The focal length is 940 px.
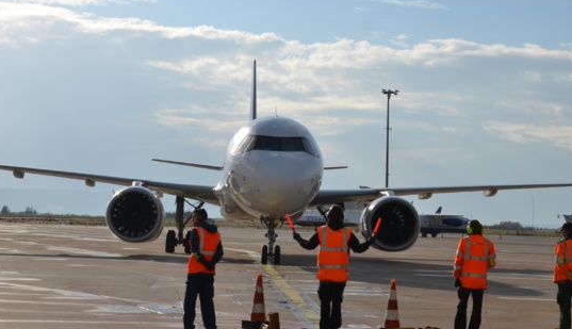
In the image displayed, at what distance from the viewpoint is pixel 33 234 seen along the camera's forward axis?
161 feet

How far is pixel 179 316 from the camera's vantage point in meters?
13.2

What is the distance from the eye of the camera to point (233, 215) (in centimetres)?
2980

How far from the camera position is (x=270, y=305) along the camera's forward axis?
15096 mm

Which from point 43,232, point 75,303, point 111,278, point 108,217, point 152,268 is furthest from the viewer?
point 43,232

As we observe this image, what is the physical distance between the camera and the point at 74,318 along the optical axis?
1247cm

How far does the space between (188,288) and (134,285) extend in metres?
6.45

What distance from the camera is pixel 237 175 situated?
2568cm

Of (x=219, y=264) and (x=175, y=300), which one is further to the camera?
(x=219, y=264)

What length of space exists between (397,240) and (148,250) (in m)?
10.3

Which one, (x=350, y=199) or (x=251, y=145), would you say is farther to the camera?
(x=350, y=199)

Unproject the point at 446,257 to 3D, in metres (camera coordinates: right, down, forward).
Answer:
(6.38, 3.68, 37.22)

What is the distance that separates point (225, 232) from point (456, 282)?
58044 millimetres

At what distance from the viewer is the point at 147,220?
2888cm

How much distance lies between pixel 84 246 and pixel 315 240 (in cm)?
2486

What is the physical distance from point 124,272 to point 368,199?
12482mm

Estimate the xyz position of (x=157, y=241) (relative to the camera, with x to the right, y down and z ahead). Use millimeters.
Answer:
(-6160, 3669, 45070)

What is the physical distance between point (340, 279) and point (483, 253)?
2108 mm

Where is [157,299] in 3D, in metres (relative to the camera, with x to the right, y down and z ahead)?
(-2.12, 2.23, 15.52)

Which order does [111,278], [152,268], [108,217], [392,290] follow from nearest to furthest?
1. [392,290]
2. [111,278]
3. [152,268]
4. [108,217]

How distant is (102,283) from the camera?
18225 millimetres

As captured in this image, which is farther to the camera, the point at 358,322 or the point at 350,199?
the point at 350,199

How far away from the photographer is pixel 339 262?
1186 cm
